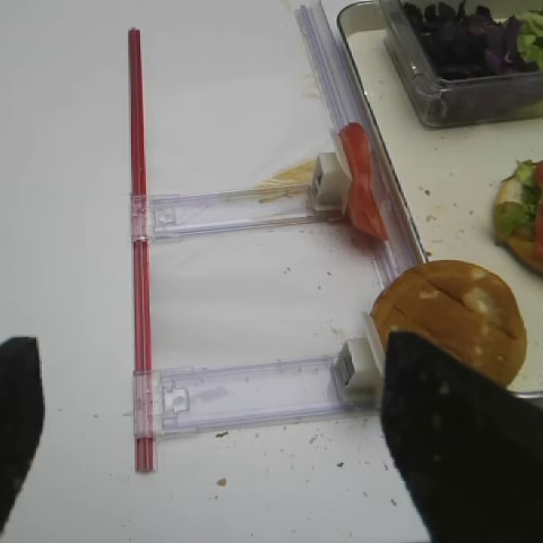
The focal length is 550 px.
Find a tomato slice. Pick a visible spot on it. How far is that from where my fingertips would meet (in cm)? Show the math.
Where the fingertips would meet: at (214, 372), depth ~ 12.1 cm
Tomato slice: at (364, 215), depth ~ 36.2 cm
Forward = object depth - fingertip depth = 36.2 - 12.1 = 24.1 cm
Right of the fingertips ~ 10.0 cm
Down from the fingertips ~ -4.7 cm
Distance = sqrt(forward**2 + right**2 + down**2) = sqrt(24.1**2 + 10.0**2 + (-4.7)**2) = 26.5 cm
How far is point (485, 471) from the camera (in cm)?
8.1
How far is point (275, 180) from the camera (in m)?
0.424
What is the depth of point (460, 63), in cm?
44.0
